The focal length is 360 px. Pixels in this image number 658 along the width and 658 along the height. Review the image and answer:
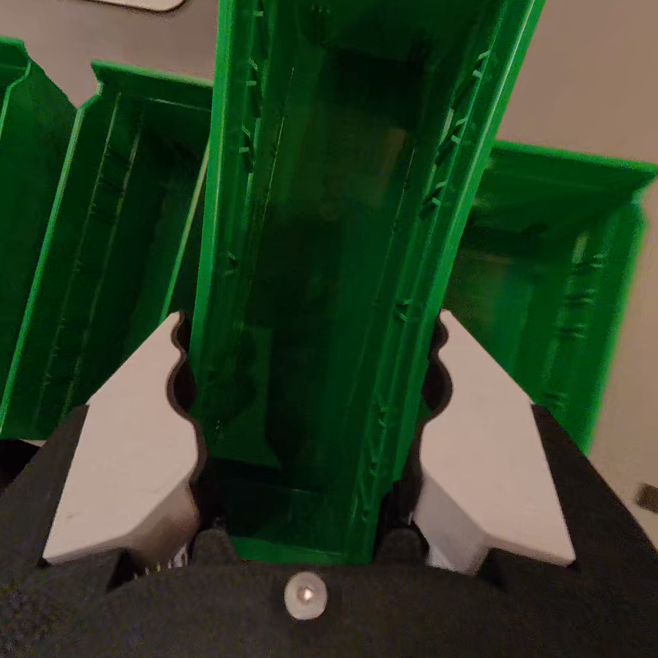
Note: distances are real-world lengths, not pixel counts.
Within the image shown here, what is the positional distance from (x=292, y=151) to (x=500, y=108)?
113mm

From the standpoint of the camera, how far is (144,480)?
6.6 centimetres

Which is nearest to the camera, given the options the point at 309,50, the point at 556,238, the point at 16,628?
the point at 16,628

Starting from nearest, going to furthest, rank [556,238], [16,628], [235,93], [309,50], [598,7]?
[16,628], [235,93], [309,50], [556,238], [598,7]

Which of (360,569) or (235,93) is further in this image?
(235,93)

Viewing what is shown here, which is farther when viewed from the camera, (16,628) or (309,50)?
(309,50)

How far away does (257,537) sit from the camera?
0.612ft

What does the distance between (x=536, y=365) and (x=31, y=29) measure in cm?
58.5

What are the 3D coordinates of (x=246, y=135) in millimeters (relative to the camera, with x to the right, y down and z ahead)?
(-33, -76, 145)

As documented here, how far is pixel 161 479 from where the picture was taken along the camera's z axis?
66 mm

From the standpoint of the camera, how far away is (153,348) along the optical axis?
102mm

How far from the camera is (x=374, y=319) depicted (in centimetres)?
20.3

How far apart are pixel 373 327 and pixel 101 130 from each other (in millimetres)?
256

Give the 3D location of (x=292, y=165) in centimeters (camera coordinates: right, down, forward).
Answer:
(-2.1, -9.0, 20.6)

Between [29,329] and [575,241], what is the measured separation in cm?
40.0

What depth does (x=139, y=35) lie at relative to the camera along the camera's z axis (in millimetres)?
366

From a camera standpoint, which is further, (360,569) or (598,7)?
(598,7)

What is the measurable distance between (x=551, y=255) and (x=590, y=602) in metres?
0.30

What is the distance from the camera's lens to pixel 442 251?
0.437 ft

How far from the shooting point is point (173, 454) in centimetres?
7.1

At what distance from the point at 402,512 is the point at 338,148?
18.4 centimetres

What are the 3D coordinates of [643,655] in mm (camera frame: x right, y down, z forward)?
(41, 43, 48)

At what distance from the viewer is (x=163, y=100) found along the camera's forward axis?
0.901 feet
